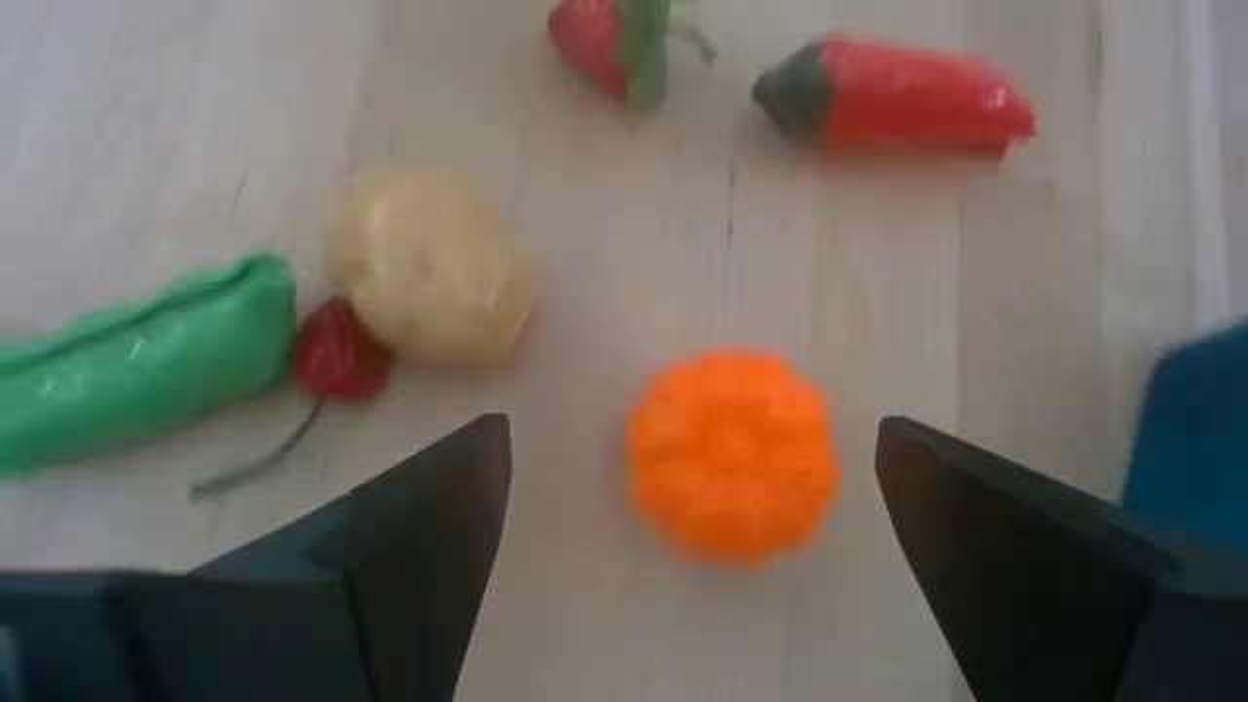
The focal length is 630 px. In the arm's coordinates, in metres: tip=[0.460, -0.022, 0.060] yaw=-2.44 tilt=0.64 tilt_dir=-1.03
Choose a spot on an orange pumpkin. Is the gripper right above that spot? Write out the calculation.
Orange pumpkin: at (734, 486)
Going straight down, the gripper lands at: (645, 470)
Error right in the image: about 0.018 m
Error up in the image: about -0.003 m
Image right, in the arm's axes = (cos(yaw), sin(yaw)) = (cos(-2.44), sin(-2.44)) = (-0.764, -0.645)
Image up, in the arm's axes = (-sin(yaw), cos(yaw)) = (0.645, -0.764)
Move = error right * image right + error up * image up = 0.018 * (-0.764, -0.645) + (-0.003) * (0.645, -0.764) = (-0.016, -0.009) m
Target = tip + move = (0.460, -0.022) + (-0.016, -0.009) = (0.444, -0.031) m
Distance to move = sqrt((-0.016)^2 + (-0.009)^2) = 0.018 m
Lined up (within 0.02 m)? 0.018 < 0.02, so yes
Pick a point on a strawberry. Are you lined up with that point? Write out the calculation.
Strawberry: at (609, 32)
Going straight down, the gripper lands at: (645, 470)
Error right in the image: about -0.011 m
Error up in the image: about 0.119 m
Image right, in the arm's axes = (cos(yaw), sin(yaw)) = (cos(-2.44), sin(-2.44)) = (-0.764, -0.645)
Image up, in the arm's axes = (-sin(yaw), cos(yaw)) = (0.645, -0.764)
Move = error right * image right + error up * image up = -0.011 * (-0.764, -0.645) + 0.119 * (0.645, -0.764) = (0.085, -0.084) m
Target = tip + move = (0.460, -0.022) + (0.085, -0.084) = (0.545, -0.106) m
Distance to move = sqrt(0.085^2 + (-0.084)^2) = 0.120 m
Lined up (within 0.02 m)? 0.120 >= 0.02, so no
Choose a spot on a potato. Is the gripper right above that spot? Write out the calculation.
Potato: at (435, 275)
Going straight down, the gripper lands at: (645, 470)
Error right in the image: about -0.050 m
Error up in the image: about 0.043 m
Image right, in the arm's axes = (cos(yaw), sin(yaw)) = (cos(-2.44), sin(-2.44)) = (-0.764, -0.645)
Image up, in the arm's axes = (-sin(yaw), cos(yaw)) = (0.645, -0.764)
Move = error right * image right + error up * image up = -0.050 * (-0.764, -0.645) + 0.043 * (0.645, -0.764) = (0.066, -0.001) m
Target = tip + move = (0.460, -0.022) + (0.066, -0.001) = (0.526, -0.023) m
Distance to move = sqrt(0.066^2 + (-0.001)^2) = 0.066 m
Lined up (within 0.02 m)? 0.066 >= 0.02, so no
